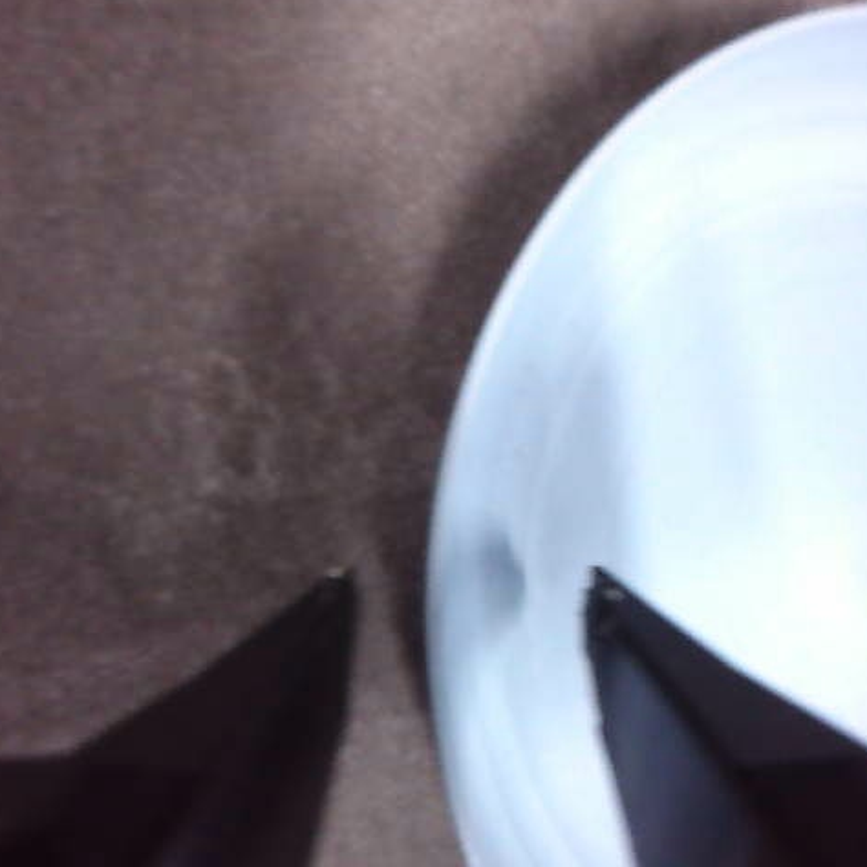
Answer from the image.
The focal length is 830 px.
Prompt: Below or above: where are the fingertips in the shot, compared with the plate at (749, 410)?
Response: below

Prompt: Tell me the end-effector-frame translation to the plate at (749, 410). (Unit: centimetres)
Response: 5.4 to the right, 1.9 up, 3.6 forward

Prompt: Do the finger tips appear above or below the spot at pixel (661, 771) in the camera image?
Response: above

